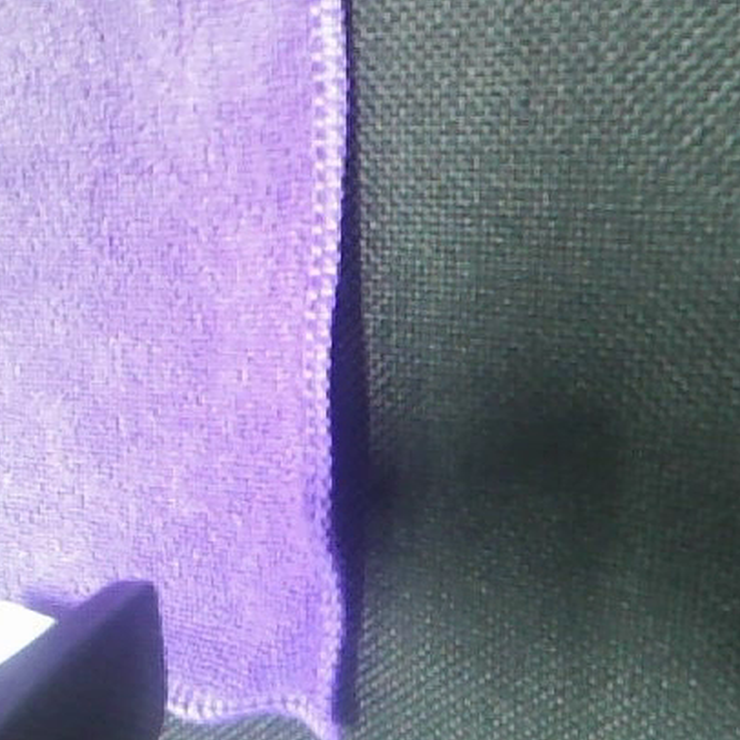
Q: right of the claw: the towel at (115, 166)?
A: No
Q: the depth at the towel?
A: 0.137 meters from the camera.
